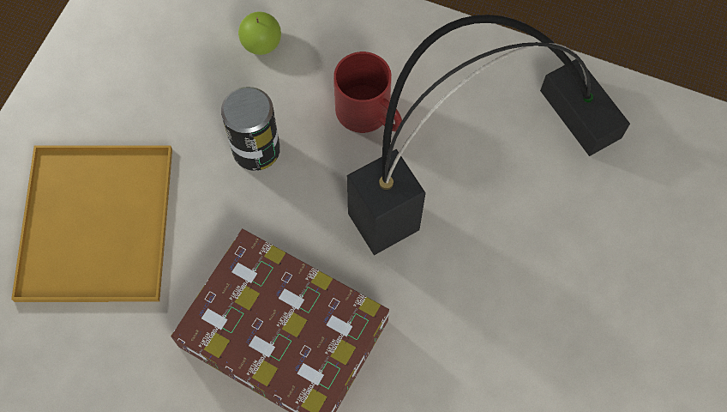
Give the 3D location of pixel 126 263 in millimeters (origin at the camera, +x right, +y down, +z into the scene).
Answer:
(-311, 75, 1220)

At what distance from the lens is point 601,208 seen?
1257 mm

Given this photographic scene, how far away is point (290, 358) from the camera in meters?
1.119

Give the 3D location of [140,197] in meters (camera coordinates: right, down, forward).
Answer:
(-0.302, -0.011, 1.256)

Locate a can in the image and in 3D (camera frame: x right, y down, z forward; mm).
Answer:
(251, 128), at (-140, -97, 1164)

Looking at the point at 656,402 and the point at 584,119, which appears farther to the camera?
the point at 584,119

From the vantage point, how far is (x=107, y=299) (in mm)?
1195

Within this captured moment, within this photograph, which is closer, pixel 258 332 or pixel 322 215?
pixel 258 332

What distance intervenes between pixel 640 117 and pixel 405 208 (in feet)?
1.328

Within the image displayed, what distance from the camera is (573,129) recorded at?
128.6cm

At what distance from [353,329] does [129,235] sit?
13.15 inches

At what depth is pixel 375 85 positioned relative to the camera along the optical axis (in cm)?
131.2

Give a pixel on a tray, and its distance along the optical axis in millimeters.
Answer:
[93,225], 1241 millimeters

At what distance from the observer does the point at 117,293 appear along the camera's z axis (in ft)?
3.951

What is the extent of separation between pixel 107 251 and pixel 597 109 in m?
0.682

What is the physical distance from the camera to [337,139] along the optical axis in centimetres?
129.4

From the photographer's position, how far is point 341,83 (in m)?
1.289

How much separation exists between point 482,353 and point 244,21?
56.1cm

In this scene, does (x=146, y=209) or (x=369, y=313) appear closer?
(x=369, y=313)
